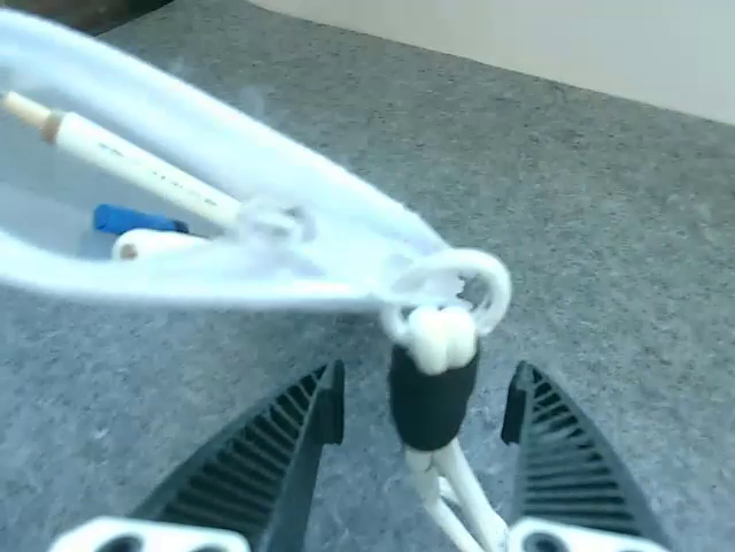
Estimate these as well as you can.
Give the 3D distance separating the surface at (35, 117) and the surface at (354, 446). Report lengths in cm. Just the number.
16.7
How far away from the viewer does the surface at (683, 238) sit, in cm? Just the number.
28.7
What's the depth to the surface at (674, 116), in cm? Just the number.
35.9
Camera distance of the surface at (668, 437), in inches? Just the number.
8.5
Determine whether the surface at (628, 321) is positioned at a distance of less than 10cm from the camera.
No
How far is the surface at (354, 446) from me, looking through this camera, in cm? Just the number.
22.6
